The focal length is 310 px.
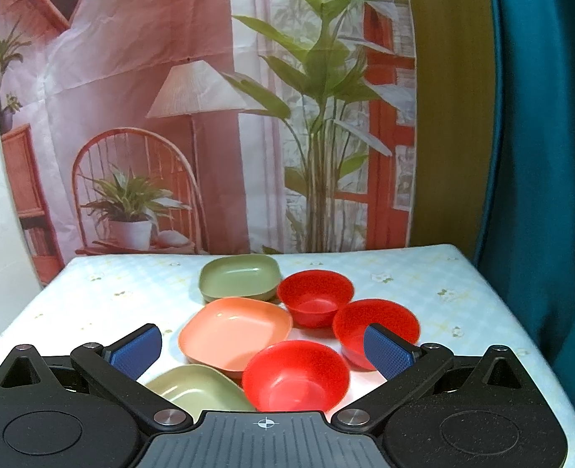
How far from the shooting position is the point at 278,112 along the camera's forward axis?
0.64m

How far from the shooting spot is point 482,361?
0.07m

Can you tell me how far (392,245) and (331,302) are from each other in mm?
309

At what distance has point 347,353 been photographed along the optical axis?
1.184 feet

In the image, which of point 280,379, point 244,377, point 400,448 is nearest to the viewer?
point 400,448

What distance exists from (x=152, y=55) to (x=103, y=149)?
11.01 inches

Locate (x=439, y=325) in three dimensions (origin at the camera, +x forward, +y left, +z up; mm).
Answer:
(441, -244, -140)

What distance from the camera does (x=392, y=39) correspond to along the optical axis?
1.792 feet

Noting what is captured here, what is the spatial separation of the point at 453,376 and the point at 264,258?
0.54m

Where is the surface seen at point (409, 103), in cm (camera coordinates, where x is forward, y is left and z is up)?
(60.2, -26.7, 28.3)

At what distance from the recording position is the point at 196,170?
70.7 cm

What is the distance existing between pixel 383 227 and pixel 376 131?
0.22 metres

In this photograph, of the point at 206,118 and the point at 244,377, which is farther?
the point at 206,118

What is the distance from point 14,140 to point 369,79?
3.410 ft

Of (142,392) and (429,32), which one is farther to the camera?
(429,32)

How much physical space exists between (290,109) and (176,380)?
0.55 m

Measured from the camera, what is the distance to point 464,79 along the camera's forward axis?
0.60 meters

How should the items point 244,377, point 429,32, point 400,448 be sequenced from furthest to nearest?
point 429,32 → point 244,377 → point 400,448

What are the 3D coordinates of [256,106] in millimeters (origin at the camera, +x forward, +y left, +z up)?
(637, 63, 275)

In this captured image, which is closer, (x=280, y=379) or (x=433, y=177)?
(x=280, y=379)

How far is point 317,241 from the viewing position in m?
0.75

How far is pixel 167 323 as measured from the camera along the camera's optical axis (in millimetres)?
475

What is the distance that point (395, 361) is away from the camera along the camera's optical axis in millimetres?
99
